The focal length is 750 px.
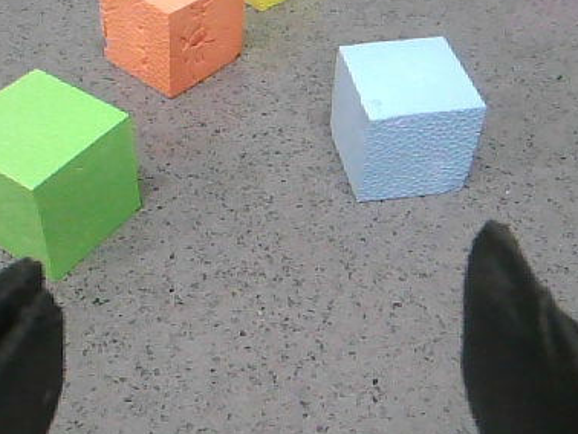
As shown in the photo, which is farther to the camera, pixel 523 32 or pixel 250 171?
pixel 523 32

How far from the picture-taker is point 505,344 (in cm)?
10.3

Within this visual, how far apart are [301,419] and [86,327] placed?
102 mm

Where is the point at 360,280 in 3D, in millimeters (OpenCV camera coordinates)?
(34, 30, 361)

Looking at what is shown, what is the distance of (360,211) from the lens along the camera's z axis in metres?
0.391

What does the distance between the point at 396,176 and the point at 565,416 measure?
0.300 meters

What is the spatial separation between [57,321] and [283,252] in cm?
26.3

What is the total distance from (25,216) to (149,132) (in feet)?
0.375

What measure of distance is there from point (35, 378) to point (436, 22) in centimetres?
46.4

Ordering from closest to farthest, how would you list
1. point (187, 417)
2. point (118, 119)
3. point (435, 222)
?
point (187, 417), point (118, 119), point (435, 222)

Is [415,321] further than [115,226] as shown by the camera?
No

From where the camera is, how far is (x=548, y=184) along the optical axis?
411 mm

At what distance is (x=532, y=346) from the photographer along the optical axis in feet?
0.316

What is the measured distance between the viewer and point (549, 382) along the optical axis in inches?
3.65

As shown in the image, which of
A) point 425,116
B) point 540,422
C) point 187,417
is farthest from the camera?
point 425,116

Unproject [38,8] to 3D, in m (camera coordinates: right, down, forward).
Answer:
(-0.171, -0.142, 0.501)

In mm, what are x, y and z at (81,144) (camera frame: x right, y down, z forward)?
(-90, -32, 324)

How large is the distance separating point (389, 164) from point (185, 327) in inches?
5.06

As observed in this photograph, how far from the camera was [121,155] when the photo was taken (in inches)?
13.68

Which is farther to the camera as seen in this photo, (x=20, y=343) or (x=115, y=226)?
(x=115, y=226)

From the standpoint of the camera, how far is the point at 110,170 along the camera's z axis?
1.135 feet

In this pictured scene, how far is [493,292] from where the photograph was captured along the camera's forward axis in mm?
107

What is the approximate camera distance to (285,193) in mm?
397
